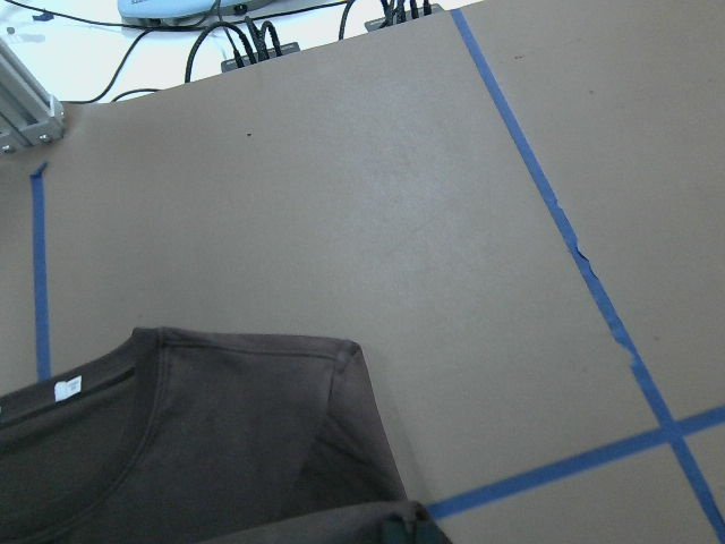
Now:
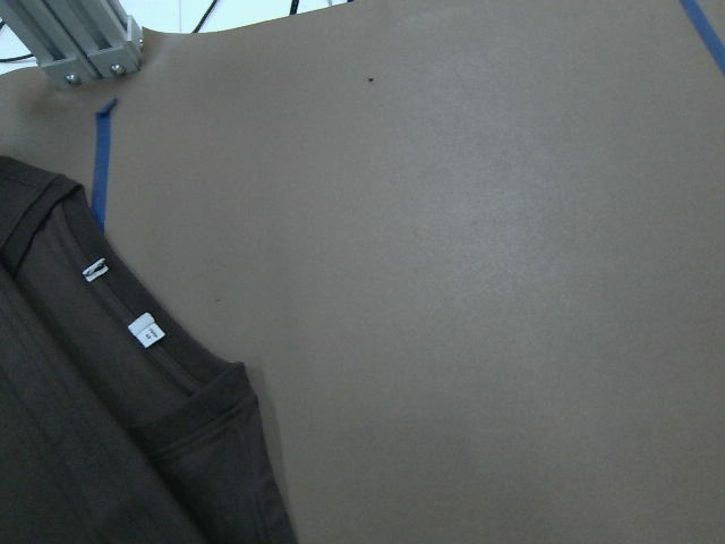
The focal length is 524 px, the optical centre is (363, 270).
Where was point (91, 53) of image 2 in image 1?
[21, 128]
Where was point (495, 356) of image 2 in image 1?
[343, 334]
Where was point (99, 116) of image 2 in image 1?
[32, 177]
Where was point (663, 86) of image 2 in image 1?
[461, 128]
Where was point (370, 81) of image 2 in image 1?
[249, 135]
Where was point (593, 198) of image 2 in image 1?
[410, 215]
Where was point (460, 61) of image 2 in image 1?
[316, 116]
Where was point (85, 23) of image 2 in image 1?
[15, 106]
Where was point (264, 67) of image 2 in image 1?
[165, 128]
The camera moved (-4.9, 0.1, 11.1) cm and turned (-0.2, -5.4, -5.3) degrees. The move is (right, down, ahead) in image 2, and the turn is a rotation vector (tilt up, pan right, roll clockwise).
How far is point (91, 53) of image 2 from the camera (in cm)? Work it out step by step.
Match in image 1: (21, 128)
Lens distortion: small
Corrected for the turn = (21, 128) rotated by (0.2, 5.4, 5.3) degrees = (101, 106)
Disparity in y = 106 - 53 = 53 px
Pixels from centre = 106 - 270 = -164 px
Depth = (focal length × move down - pixels from centre × move ahead) / disparity = (524 × 0.1 - (-164) × 11.1) / 53 = (52.4 - (-1820.4)) / 53 = 1872.8 / 53 = 35.3 cm
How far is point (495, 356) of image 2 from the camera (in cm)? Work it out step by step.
Match in image 1: (343, 334)
Lens distortion: small
Corrected for the turn = (343, 334) rotated by (0.2, 5.4, 5.3) degrees = (387, 332)
Disparity in x = 387 - 495 = -108 px
Pixels from centre = 387 - 363 = 24 px
Depth = (focal length × move right - pixels from centre × move ahead) / disparity = (524 × (-4.9) - 24 × 11.1) / (-108) = (-2567.6 - 266.4) / (-108) = -2834 / (-108) = 26.2 cm
